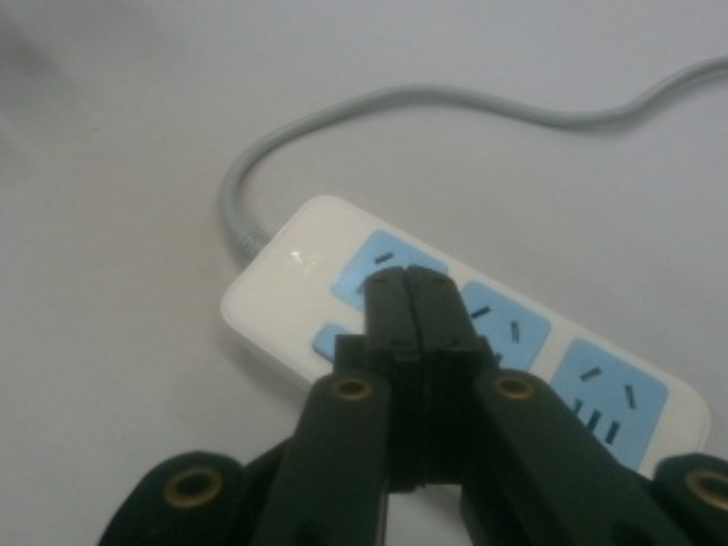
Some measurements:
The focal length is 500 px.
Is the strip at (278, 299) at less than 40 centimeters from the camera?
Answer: Yep.
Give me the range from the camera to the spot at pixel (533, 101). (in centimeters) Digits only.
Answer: 26.7
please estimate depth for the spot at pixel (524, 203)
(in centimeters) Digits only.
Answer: 23.7
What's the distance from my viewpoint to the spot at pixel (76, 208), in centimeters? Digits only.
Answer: 24.2
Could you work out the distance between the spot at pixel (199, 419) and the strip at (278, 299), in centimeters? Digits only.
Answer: 5.8
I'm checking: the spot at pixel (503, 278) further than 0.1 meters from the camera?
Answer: Yep.
